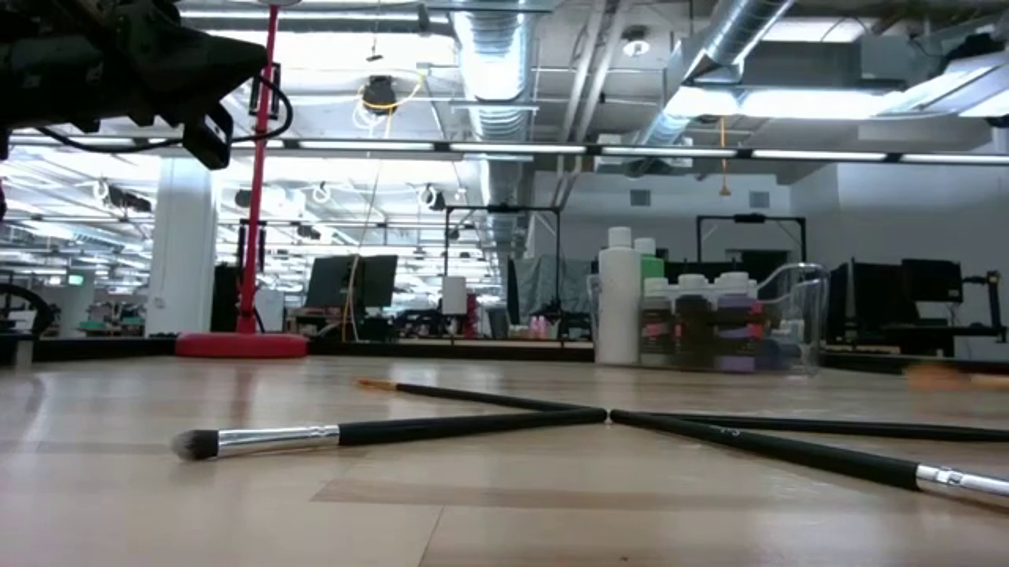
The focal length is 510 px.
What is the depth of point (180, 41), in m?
0.352
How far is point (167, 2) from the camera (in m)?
0.398
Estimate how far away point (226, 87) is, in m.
0.366
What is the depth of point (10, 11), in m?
0.359
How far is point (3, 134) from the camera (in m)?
0.376
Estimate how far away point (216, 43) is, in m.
0.353
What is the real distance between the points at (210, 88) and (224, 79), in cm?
1.2
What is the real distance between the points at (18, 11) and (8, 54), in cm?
4.8
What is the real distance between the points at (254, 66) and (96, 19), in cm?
8.9
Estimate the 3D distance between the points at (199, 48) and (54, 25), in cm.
7.8
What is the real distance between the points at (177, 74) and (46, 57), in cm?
8.3
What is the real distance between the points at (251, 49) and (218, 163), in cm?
11.1
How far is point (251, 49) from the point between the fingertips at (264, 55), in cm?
0.8
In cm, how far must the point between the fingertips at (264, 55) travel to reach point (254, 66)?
1.0
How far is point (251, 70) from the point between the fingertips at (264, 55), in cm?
1.3
